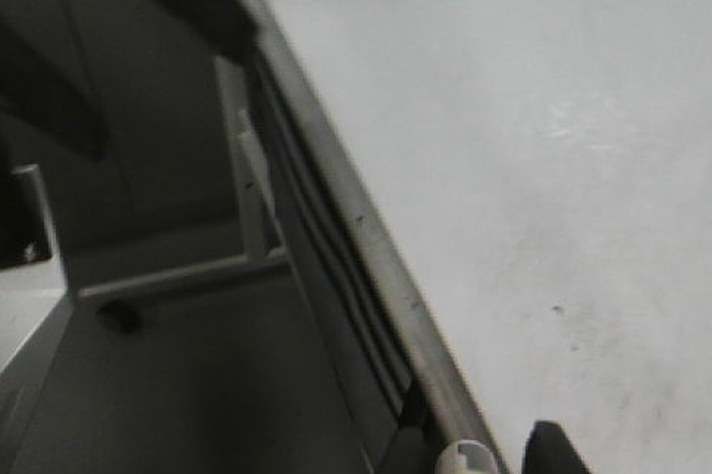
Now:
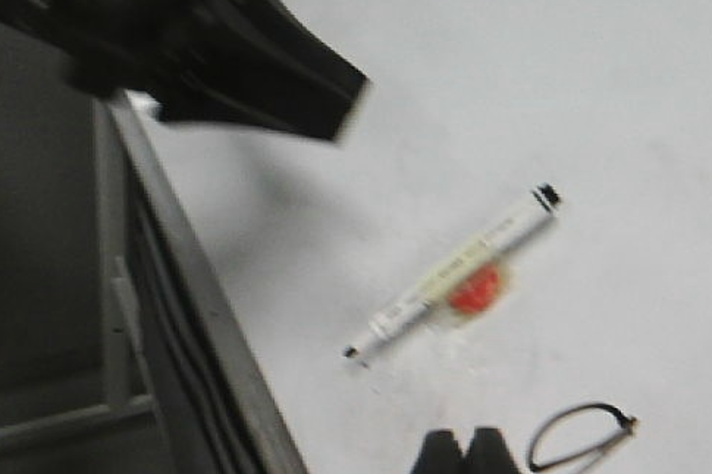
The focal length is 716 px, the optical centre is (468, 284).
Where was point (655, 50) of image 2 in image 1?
out of view
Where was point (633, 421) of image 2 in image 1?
out of view
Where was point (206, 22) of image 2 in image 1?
moved
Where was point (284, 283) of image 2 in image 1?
[446, 185]
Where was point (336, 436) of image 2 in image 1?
[524, 390]
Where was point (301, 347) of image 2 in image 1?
[473, 269]
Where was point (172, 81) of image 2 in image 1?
moved
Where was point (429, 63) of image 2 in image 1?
out of view
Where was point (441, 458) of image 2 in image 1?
on the gripper
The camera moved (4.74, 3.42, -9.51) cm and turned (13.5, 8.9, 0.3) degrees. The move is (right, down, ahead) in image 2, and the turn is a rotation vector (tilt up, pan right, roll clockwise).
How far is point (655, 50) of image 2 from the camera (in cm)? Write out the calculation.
In image 1: out of view, so can't triangulate
Depth by eye: about 37.9 cm
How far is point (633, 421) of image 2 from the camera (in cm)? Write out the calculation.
In image 1: out of view, so can't triangulate
Depth by eye: about 31.7 cm
